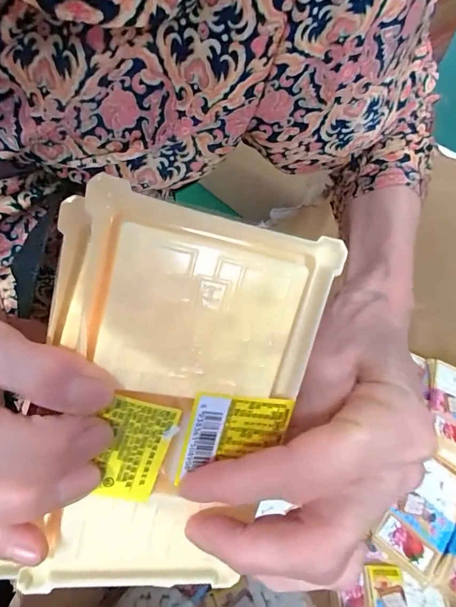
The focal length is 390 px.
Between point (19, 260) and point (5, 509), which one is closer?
point (5, 509)

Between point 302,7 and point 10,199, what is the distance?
0.18 metres

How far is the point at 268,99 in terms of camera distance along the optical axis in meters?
0.20

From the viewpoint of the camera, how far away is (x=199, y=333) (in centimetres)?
12.1

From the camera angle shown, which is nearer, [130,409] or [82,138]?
[130,409]

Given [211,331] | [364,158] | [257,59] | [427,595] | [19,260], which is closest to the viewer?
[211,331]

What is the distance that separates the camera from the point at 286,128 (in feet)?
0.72

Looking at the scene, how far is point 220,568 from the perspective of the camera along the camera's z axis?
15.3 cm

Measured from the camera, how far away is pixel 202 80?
0.18 metres

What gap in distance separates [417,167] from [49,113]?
217 millimetres

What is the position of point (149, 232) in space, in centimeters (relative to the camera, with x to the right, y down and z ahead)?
(-2.3, -2.0, 11.1)

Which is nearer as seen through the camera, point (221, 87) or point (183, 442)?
point (183, 442)

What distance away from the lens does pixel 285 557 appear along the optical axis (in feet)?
0.38

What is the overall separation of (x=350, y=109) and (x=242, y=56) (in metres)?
0.07

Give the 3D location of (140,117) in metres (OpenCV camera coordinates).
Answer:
(-0.046, -0.096, 0.201)

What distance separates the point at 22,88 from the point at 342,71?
14.8 cm

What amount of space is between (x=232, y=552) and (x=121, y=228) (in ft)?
0.35

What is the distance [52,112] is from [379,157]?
0.653ft

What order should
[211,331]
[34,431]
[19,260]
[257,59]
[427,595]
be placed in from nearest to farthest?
[34,431]
[211,331]
[257,59]
[19,260]
[427,595]

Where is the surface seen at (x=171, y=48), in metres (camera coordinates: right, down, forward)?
(-0.025, -0.113, 0.175)

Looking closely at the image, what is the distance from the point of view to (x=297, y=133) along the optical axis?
8.82 inches

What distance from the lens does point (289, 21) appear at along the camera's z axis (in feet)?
0.54

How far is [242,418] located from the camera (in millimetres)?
134
